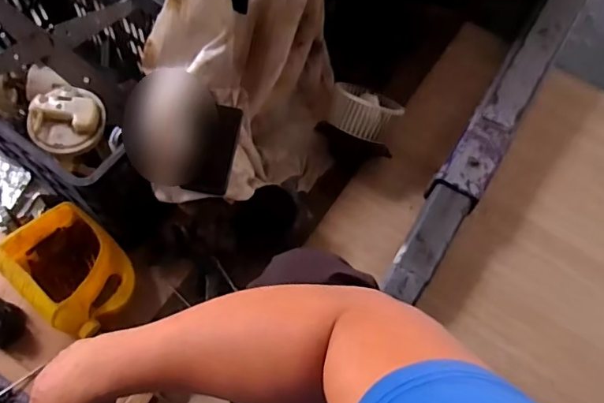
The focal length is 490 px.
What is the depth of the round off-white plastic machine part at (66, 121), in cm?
79.0
